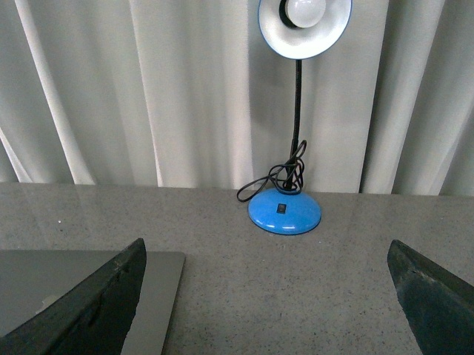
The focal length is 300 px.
Estimate the left/right move needed to align the gripper with the blue-based desk lamp. [cm] No need to be exact.
=> 7 cm to the right
Would the hand remain short of the blue-based desk lamp following a 52 cm forward move along its axis? Write 1 for yes and 0 for no.
=> 0
Should the gripper go up or down in the onboard camera view so it's aimed squarely at the blue-based desk lamp?
=> up
